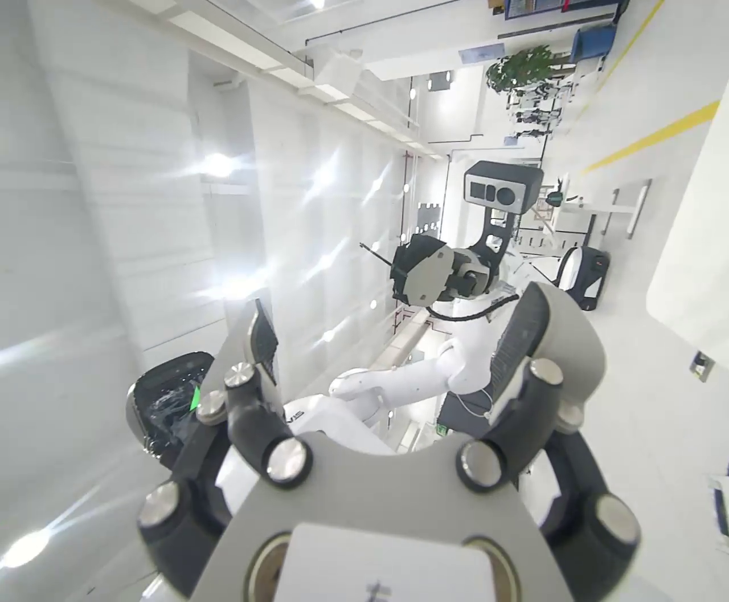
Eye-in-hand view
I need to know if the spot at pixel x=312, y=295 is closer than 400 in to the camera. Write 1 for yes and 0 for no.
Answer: 1
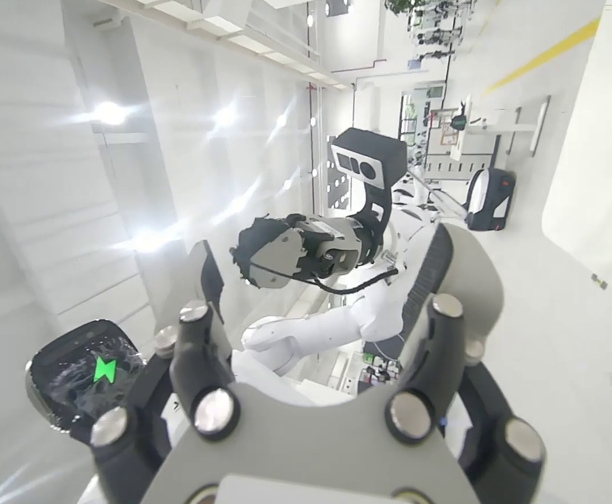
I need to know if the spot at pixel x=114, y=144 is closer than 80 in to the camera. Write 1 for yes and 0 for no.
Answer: 0
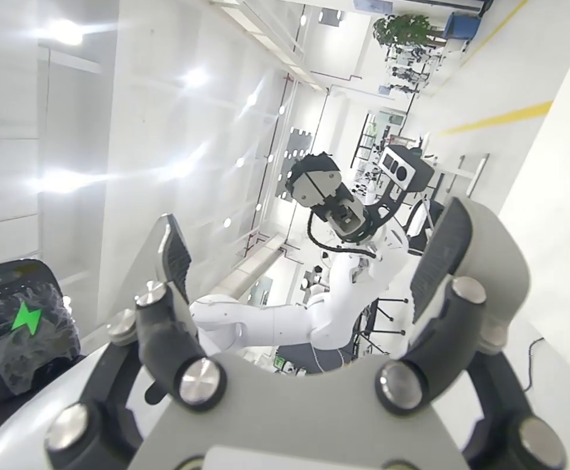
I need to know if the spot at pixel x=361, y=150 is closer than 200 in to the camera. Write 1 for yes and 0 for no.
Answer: 0
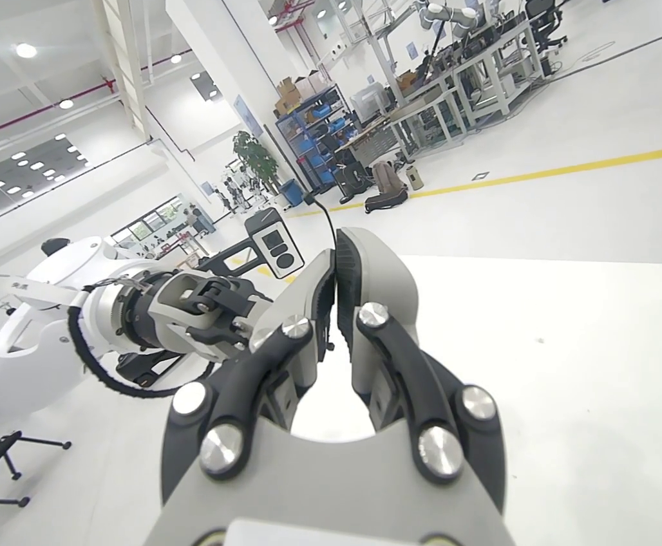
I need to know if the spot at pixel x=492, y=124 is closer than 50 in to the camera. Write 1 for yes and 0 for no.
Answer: 0
